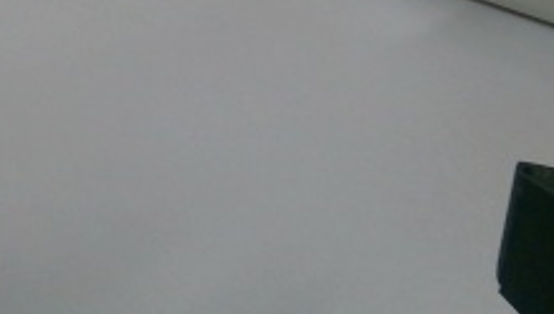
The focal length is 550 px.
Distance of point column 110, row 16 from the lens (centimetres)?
33.6 cm from the camera.
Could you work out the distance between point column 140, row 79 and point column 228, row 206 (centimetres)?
About 10.3 cm, straight-line.
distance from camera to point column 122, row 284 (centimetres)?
About 18.0 cm from the camera.
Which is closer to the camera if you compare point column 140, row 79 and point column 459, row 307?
Going with point column 459, row 307.
